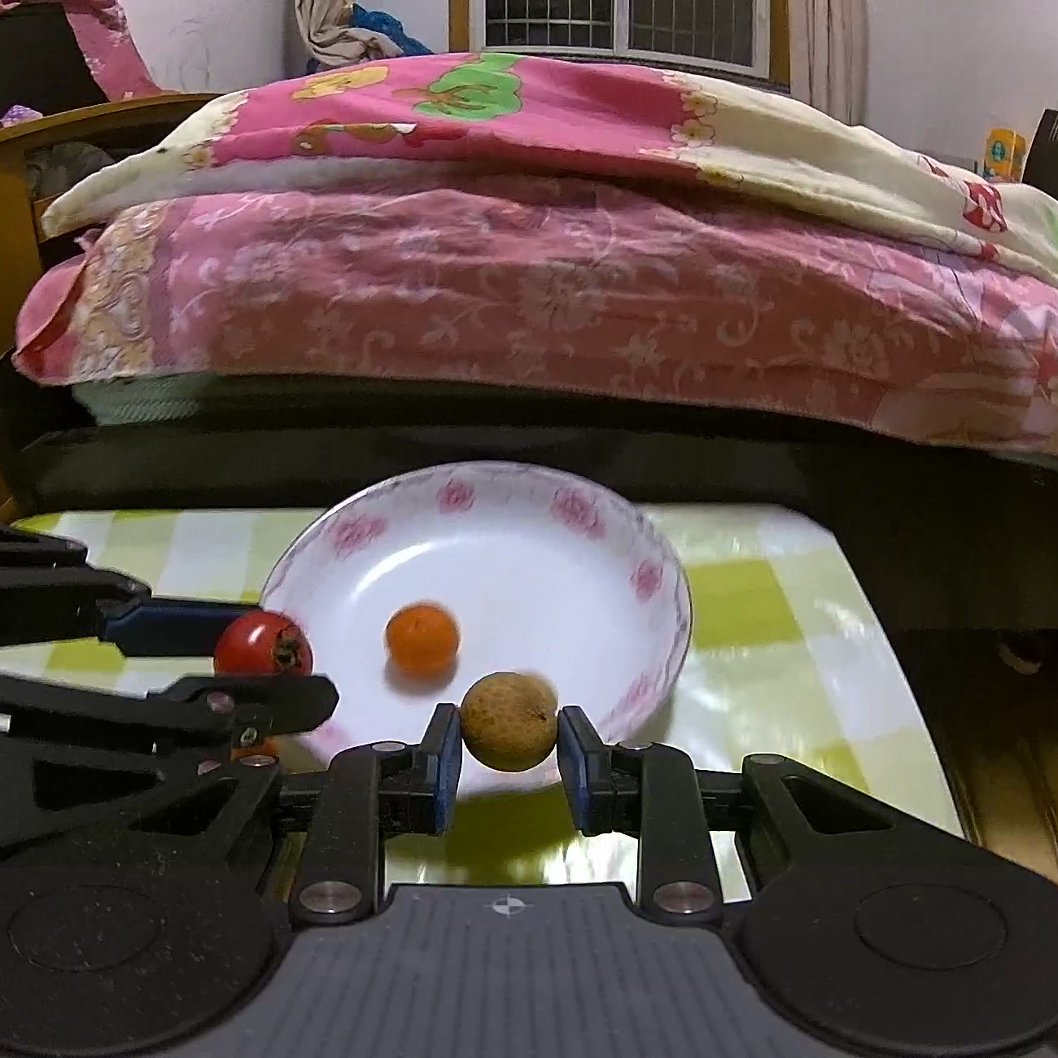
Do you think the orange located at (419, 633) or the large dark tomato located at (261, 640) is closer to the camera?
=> large dark tomato
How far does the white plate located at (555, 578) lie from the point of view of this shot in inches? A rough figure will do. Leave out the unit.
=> 11
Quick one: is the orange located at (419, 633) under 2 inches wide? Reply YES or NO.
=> YES
